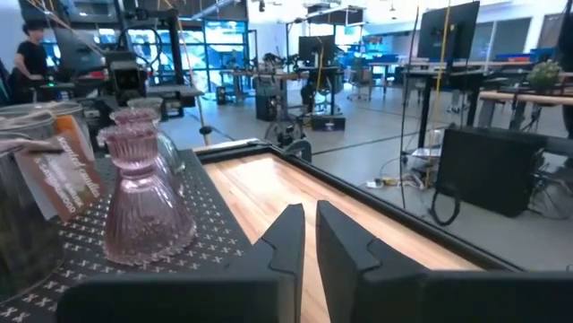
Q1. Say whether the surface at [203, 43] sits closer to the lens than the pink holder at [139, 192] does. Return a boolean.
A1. False

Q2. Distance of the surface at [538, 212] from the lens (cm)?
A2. 217.3 cm.

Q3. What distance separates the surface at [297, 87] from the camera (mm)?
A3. 4892 mm.

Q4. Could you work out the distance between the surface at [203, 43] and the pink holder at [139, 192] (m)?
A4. That's roughly 5.845 m.

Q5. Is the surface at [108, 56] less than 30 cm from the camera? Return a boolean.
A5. False

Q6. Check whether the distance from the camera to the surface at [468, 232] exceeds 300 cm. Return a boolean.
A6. False

